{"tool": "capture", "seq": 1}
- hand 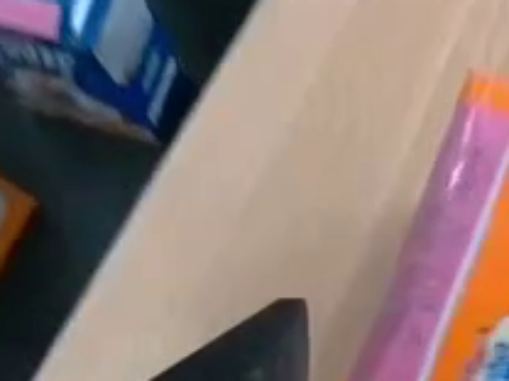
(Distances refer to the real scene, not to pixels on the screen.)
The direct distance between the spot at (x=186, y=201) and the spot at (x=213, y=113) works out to 3.1 centimetres.
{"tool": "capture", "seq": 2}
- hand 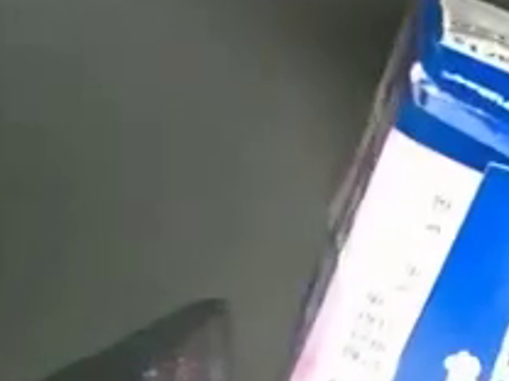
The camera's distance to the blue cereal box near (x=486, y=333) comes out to 9.7 centimetres.
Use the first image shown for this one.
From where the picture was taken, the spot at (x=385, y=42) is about 27.3 centimetres away.
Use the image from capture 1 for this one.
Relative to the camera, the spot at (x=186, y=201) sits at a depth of 26.9 centimetres.
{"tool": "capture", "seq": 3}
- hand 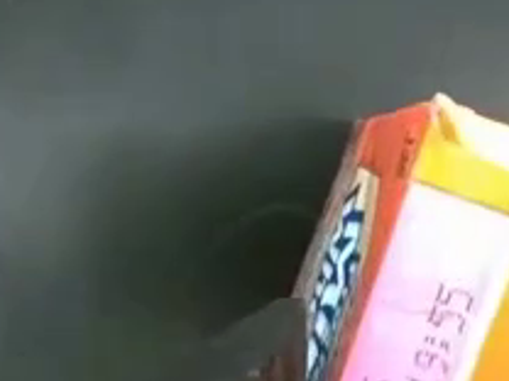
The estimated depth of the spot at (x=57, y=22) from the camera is 20.7 centimetres.
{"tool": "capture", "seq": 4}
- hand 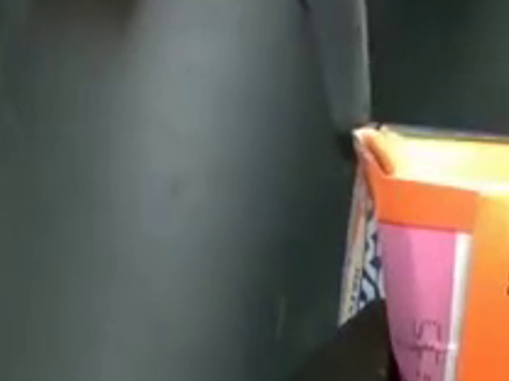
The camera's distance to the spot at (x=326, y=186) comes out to 43.5 centimetres.
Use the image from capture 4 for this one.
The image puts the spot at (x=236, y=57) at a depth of 47.3 centimetres.
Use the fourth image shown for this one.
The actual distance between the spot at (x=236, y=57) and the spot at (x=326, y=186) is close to 9.7 centimetres.
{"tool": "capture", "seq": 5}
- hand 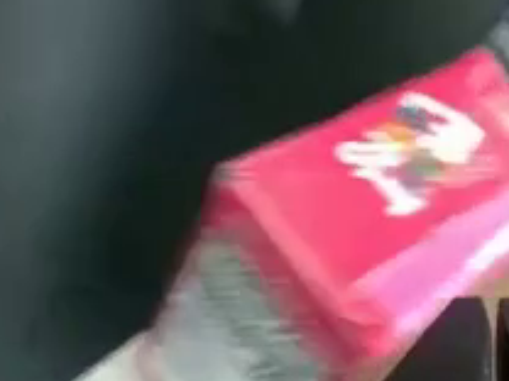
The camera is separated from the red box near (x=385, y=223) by 14.9 centimetres.
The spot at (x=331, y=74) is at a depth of 49.8 centimetres.
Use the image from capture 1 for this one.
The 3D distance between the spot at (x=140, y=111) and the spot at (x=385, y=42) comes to 15.3 centimetres.
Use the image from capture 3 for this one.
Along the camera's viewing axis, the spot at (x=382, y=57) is 20.2 centimetres out.
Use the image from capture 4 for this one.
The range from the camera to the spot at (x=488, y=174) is 8.0 centimetres.
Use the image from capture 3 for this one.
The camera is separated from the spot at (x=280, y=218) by 20.9 centimetres.
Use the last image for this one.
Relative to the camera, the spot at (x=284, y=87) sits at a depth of 48.7 centimetres.
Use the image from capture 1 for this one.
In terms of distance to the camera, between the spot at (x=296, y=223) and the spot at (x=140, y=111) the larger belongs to the spot at (x=140, y=111).
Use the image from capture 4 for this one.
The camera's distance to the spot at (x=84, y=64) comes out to 45.8 centimetres.
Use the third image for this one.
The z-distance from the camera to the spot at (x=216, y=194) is 20.9 centimetres.
